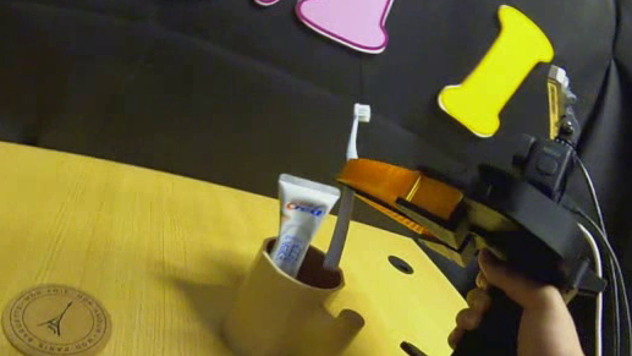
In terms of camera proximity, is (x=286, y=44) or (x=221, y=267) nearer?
(x=221, y=267)

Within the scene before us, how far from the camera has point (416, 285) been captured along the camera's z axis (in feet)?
2.051

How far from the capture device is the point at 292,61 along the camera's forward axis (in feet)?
1.738

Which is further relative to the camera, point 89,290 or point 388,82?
point 388,82

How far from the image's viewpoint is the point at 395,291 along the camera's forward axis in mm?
562

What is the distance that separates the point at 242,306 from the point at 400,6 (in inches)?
20.34

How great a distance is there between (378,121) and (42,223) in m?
0.503

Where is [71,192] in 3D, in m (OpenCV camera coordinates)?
(-0.288, 0.009, 0.403)

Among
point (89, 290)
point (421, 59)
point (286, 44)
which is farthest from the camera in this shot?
point (421, 59)

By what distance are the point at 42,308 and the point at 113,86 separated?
0.357 metres

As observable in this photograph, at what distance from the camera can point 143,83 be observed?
477 mm

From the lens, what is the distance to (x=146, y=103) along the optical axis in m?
0.494

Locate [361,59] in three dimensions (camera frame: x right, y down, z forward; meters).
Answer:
(0.078, -0.198, 0.559)

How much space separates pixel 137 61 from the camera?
1.498ft

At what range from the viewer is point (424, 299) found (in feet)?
1.942

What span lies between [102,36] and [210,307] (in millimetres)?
396

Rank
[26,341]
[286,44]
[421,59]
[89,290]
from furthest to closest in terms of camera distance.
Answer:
1. [421,59]
2. [286,44]
3. [89,290]
4. [26,341]

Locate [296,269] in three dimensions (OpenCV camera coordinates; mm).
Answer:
(-14, 80, 299)

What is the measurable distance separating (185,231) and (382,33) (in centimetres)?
42.8

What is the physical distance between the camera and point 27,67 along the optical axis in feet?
1.310

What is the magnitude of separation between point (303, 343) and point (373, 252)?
1.253 ft

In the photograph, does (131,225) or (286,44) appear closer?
(131,225)

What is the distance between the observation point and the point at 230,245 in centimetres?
45.7
